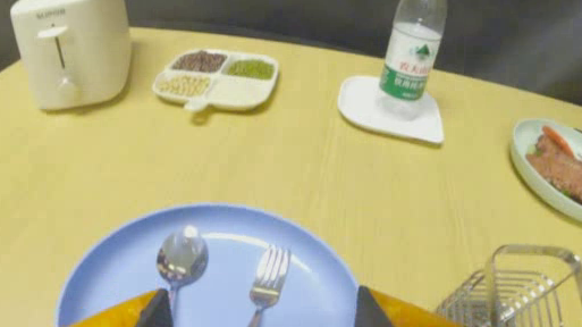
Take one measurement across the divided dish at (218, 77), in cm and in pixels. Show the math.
Real span ≈ 16.6 cm
Edges: (154, 78), (277, 81)
Span in pixels = √((277 − 154)² + (81 − 78)²) = 123 px
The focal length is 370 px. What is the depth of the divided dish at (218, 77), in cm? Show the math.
Distance = focal length × real span / span in pixels = 370 × 16.6 / 123 = 49.9 cm
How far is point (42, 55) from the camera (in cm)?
37.5
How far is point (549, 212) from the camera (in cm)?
33.9
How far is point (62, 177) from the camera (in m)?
0.334
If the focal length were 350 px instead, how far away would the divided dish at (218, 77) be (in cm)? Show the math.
Distance = focal length × real span / span in pixels = 350 × 16.6 / 123 = 47.2 cm
